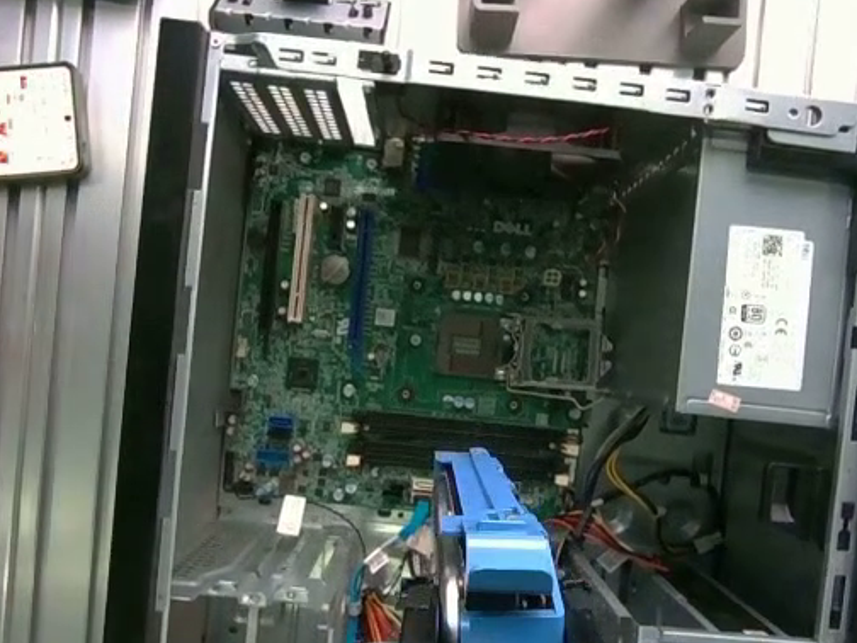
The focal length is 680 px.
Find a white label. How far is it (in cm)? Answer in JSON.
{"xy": [769, 264], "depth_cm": 32.5}
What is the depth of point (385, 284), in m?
0.459
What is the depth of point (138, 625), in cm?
30.4
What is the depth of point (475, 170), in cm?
37.3
